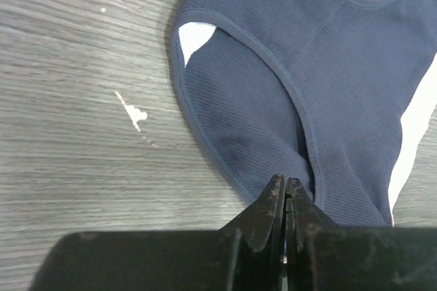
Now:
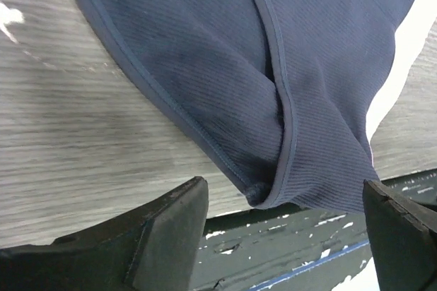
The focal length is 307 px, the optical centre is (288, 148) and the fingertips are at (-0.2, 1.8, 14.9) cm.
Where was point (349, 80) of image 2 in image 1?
[368, 157]
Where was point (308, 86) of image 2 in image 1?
[335, 162]
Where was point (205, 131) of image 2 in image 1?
[250, 194]
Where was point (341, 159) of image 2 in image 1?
[361, 223]
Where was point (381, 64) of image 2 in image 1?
[393, 143]
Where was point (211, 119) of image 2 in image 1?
[257, 185]
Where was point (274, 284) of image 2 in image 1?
out of view
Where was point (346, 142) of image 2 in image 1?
[366, 209]
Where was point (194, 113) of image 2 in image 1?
[246, 180]
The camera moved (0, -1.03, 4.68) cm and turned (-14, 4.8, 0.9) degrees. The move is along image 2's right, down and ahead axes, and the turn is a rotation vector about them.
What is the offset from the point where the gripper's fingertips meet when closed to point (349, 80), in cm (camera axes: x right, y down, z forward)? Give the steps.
In image 1: (368, 157)
Lens distortion: small
Without the rotation = (368, 157) rotated by (14, -4.8, -0.9) degrees = (342, 80)
Disparity in x = 342 − 349 = -7 px, too small to triangulate
Depth ≈ 20.4 cm
Right of the camera = (x − centre x) × depth ÷ focal length = (349 − 288) × 20.4 ÷ 307 = 4.1 cm
Down from the camera = (y − centre y) × depth ÷ focal length = (80 − 148) × 20.4 ÷ 307 = -4.5 cm
Offset = (right, down, depth) − fingertips = (4.1, -4.5, 20.4) − (-0.2, 1.8, 14.9) = (4.3, -6.3, 5.5) cm
Would closing now pinch that exact spot? no
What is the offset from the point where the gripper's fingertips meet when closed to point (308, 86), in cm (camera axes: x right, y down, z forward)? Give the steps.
In image 1: (335, 162)
Lens distortion: small
Without the rotation = (335, 162) rotated by (14, -4.8, -0.9) degrees = (309, 86)
Disparity in x = 309 − 308 = 1 px, too small to triangulate
Depth ≈ 18.0 cm
Right of the camera = (x − centre x) × depth ÷ focal length = (308 − 288) × 18.0 ÷ 307 = 1.2 cm
Down from the camera = (y − centre y) × depth ÷ focal length = (86 − 148) × 18.0 ÷ 307 = -3.6 cm
Offset = (right, down, depth) − fingertips = (1.2, -3.6, 18.0) − (-0.2, 1.8, 14.9) = (1.4, -5.4, 3.1) cm
Would closing now pinch that exact spot? no
